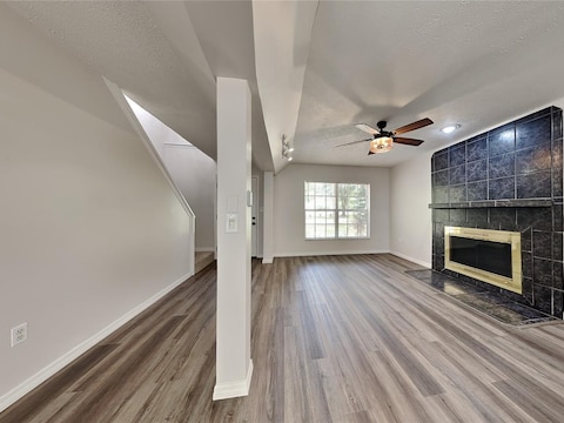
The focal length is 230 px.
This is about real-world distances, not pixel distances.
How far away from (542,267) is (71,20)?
4517 mm

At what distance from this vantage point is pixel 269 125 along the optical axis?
2.49 metres

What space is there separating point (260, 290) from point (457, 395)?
2.51m

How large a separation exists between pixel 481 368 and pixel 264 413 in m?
1.55

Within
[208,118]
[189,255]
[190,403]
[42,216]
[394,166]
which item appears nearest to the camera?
[190,403]

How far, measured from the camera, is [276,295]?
318cm

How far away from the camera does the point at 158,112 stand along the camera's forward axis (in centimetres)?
259

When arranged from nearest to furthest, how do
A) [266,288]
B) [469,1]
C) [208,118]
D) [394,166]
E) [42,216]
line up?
[469,1] < [42,216] < [208,118] < [266,288] < [394,166]

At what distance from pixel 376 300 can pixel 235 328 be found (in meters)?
2.01

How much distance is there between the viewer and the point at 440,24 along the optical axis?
1.30m

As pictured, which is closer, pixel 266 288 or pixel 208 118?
pixel 208 118

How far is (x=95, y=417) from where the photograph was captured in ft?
4.81

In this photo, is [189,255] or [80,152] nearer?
[80,152]

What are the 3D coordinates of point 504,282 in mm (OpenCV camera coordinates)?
(3017, 955, 2679)

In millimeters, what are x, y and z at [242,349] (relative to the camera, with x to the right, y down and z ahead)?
(-223, 881, 1527)

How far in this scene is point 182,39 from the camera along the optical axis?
4.41 feet

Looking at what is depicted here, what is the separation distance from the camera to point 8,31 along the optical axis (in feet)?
4.98

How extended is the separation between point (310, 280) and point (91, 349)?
2.61m

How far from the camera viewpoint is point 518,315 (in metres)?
2.16

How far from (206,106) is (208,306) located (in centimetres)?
224

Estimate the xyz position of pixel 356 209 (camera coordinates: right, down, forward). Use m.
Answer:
(2.06, -0.05, 5.88)

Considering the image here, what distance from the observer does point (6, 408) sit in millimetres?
1579

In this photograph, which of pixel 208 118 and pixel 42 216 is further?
pixel 208 118
